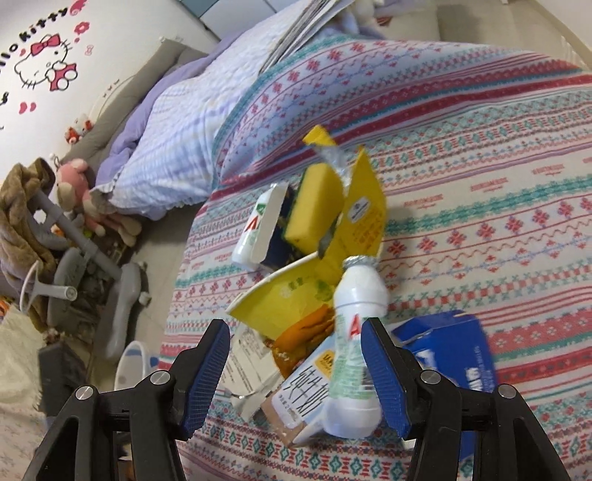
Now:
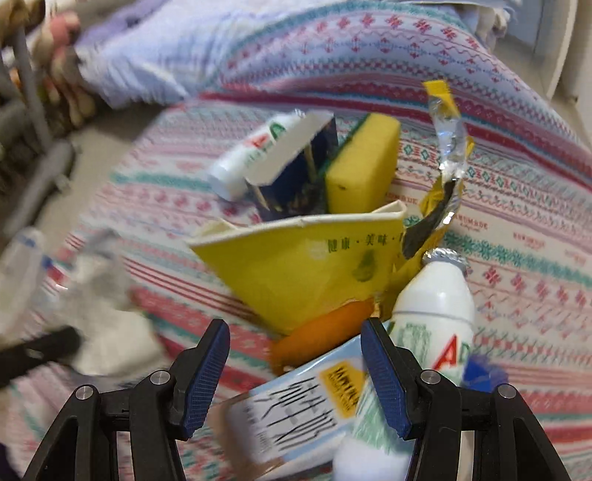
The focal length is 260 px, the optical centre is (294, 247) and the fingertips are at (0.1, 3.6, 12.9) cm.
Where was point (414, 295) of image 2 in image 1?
[337, 297]
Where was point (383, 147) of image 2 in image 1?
[317, 194]
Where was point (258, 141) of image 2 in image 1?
[251, 223]
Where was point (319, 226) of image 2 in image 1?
[278, 276]
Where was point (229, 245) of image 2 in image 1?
[243, 305]
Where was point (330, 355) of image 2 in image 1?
[319, 348]
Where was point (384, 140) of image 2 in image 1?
[316, 188]
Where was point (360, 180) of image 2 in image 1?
[304, 230]
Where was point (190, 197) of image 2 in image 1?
[231, 278]
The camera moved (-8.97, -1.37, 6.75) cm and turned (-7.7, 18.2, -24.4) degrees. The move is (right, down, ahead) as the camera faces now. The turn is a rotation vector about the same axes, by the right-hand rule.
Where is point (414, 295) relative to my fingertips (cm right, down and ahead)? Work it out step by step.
Same point in image 1: (337, 297)
Lens distortion: small
With the camera's turn undone = (337, 297) rotated by (7.7, -18.2, 24.4) degrees = (239, 258)
Shift in x = 239 − 414 = -175 px
Pixels from centre = 239 − 294 = -55 px
Depth = (focal length × move right − pixels from centre × move ahead) ÷ shift = (260 × (-8.97) − (-55) × 6.75) ÷ (-175) = (-2332.2 − (-371.25)) ÷ (-175) = -1960.95 ÷ (-175) = 11.2 cm
Right of the camera ≈ 5.7 cm
Down from the camera ≈ 2.3 cm
Offset = (right, down, depth) − fingertips = (5.7, 2.3, 11.2) − (0.1, 3.6, 12.9) = (5.6, -1.3, -1.7) cm
Would closing now pinch that exact spot? no
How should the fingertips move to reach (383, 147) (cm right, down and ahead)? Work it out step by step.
Same point in image 1: (317, 194)
Lens distortion: large, but it mostly cancels out here
With the camera's turn undone = (317, 194) rotated by (7.7, -18.2, 24.4) degrees = (264, 154)
Shift in x = 264 − 383 = -119 px
Pixels from centre = 264 − 294 = -30 px
Depth = (focal length × move right − pixels from centre × move ahead) ÷ shift = (260 × (-8.97) − (-30) × 6.75) ÷ (-119) = (-2332.2 − (-202.5)) ÷ (-119) = -2129.7 ÷ (-119) = 17.9 cm
Right of the camera ≈ 6.8 cm
Down from the camera ≈ -7.6 cm
Offset = (right, down, depth) − fingertips = (6.8, -7.6, 17.9) − (0.1, 3.6, 12.9) = (6.7, -11.2, 5.0) cm
Would closing now pinch that exact spot? no
